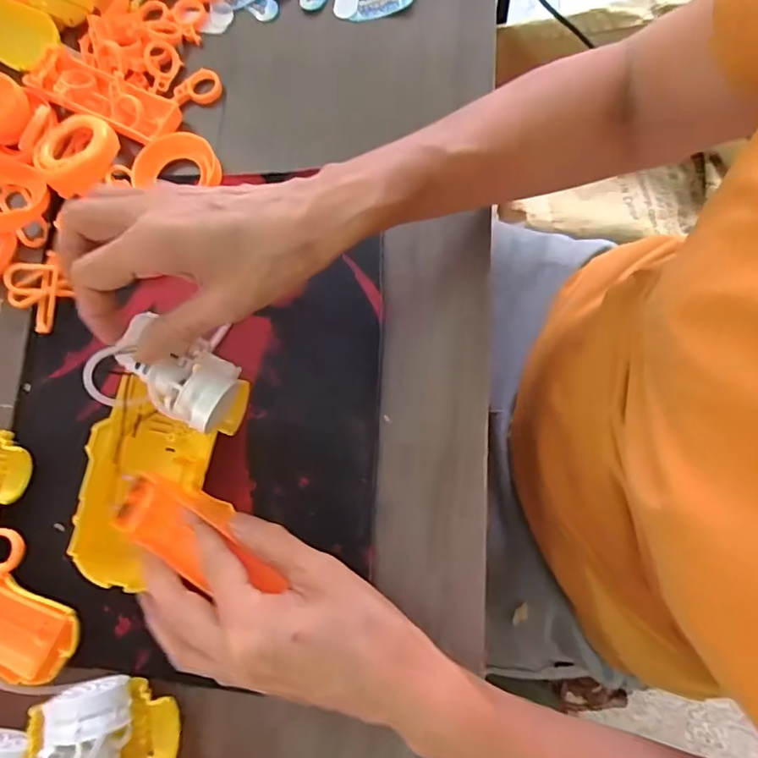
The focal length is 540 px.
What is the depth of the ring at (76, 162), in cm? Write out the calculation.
Endpoints: (45, 181), (114, 131)
True size: about 5.7 cm
Size in the image = sqrt((114 - 45)^2 + (181 - 131)^2) = 85 px
Distance from the camera = focal length * true size / size in the image = 540 * 5.7 / 85 = 36.2 cm
